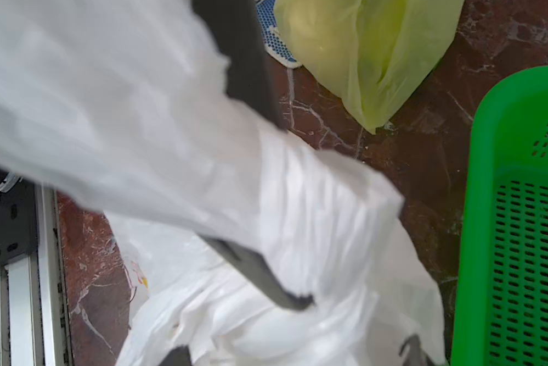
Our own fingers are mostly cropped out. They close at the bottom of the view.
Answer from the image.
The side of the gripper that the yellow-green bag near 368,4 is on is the right.
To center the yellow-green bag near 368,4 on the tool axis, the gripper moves 6.1 cm right and 5.2 cm up.
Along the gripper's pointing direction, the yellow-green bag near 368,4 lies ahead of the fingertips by 27.0 cm.
